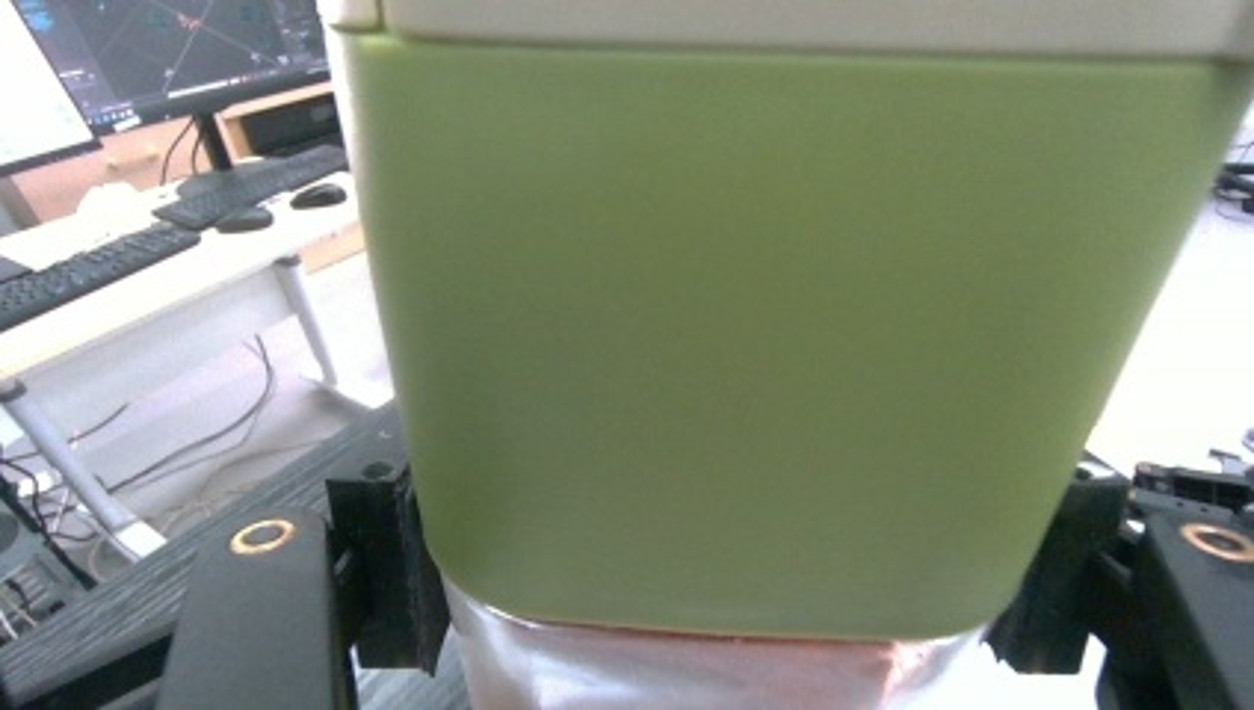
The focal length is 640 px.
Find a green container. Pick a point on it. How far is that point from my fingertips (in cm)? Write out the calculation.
Where the fingertips would meet: pixel (682, 398), depth: about 11.4 cm
Green container: pixel (770, 341), depth: about 5.0 cm
Ahead = object depth - fingertip depth = 5.0 - 11.4 = -6.4 cm
Right of the fingertips: about 0.2 cm
Down from the fingertips: about -0.9 cm
Distance = sqrt(ahead^2 + right^2 + down^2) = sqrt((-6.4)^2 + 0.2^2 + (-0.9)^2) = 6.5 cm
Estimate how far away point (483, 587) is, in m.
0.07
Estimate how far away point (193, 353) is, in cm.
145.7
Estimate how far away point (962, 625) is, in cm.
6.5
